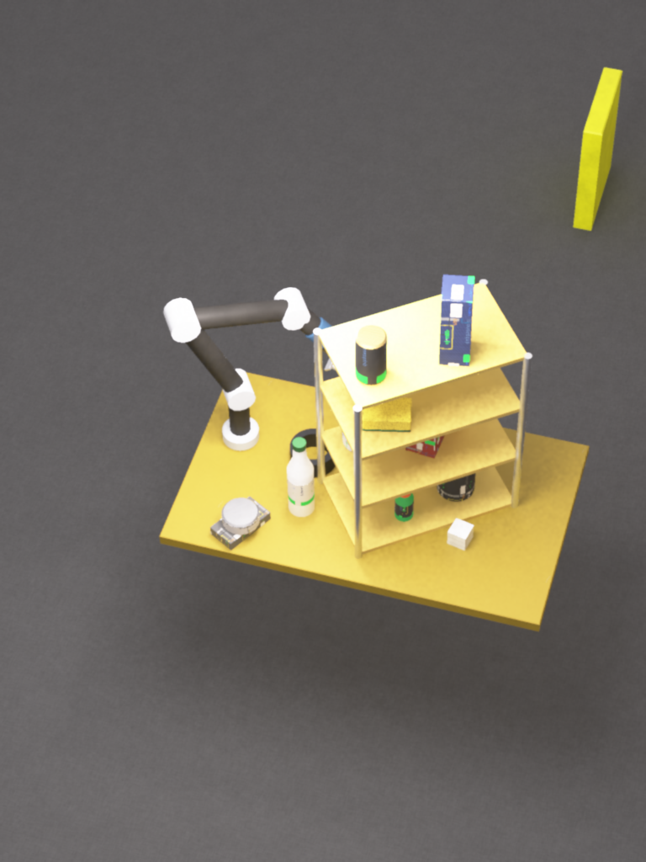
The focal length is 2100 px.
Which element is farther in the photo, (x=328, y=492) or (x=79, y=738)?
(x=79, y=738)

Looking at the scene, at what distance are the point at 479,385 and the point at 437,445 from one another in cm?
17.8

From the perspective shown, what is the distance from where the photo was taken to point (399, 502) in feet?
15.487

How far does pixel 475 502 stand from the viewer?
480.2cm

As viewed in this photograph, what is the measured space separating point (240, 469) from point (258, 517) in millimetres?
195

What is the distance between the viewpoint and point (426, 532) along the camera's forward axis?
475.6 centimetres

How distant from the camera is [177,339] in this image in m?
4.574

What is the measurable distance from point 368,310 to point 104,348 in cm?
76.7

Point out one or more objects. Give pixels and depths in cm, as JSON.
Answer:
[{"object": "bottle", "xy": [300, 481], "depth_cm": 469.5}, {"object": "can", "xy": [240, 516], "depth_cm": 472.3}]

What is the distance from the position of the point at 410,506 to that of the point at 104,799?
1.077 m

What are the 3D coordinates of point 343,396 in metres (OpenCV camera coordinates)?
(0.045, -0.074, 4.569)

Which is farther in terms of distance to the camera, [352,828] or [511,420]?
[511,420]

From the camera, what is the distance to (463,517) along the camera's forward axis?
4775 mm

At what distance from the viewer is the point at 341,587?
546.5 cm

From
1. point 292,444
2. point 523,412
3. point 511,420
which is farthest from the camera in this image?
point 511,420

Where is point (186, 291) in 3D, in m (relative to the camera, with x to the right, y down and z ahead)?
(-0.400, -0.407, 6.149)

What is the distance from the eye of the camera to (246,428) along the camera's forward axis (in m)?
4.893

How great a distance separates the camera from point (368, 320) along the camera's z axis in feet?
14.714
